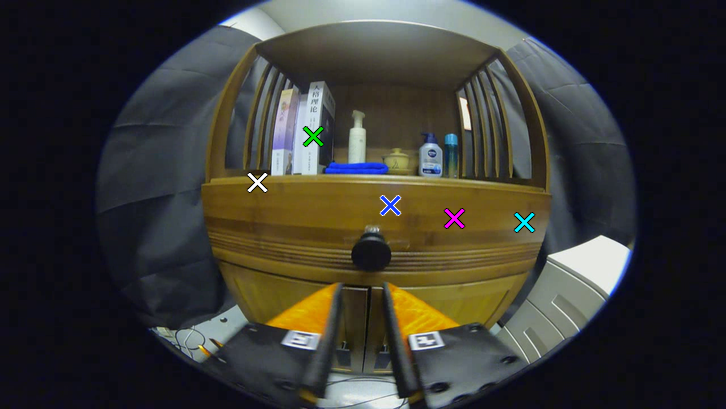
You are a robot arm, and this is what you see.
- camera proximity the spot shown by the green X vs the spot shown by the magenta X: The spot shown by the magenta X.
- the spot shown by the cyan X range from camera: 19.3 cm.
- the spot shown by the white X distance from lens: 19.6 cm.
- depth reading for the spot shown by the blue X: 19.7 cm.
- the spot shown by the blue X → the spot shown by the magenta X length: 7.6 cm.
